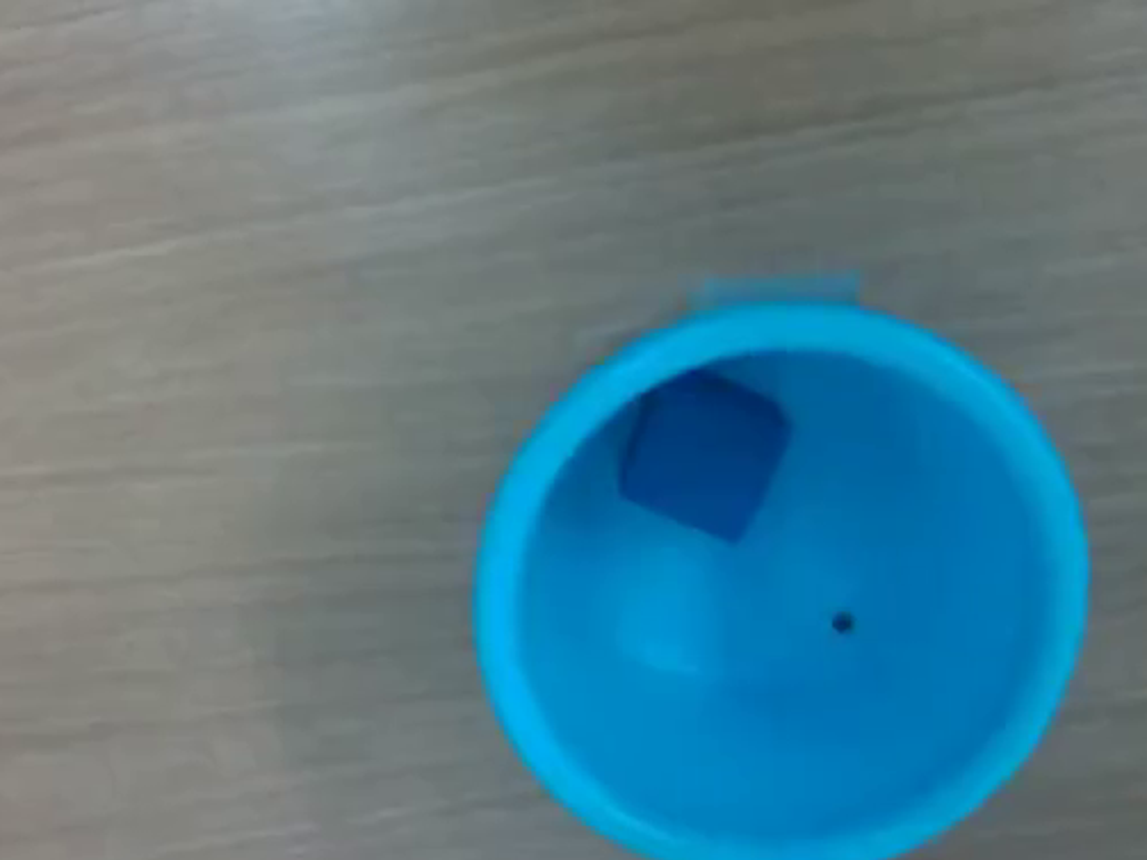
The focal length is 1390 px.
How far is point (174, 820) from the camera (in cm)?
32.1
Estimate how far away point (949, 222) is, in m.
0.279
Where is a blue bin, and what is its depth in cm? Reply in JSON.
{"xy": [783, 598], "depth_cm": 30.2}
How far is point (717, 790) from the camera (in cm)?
26.2
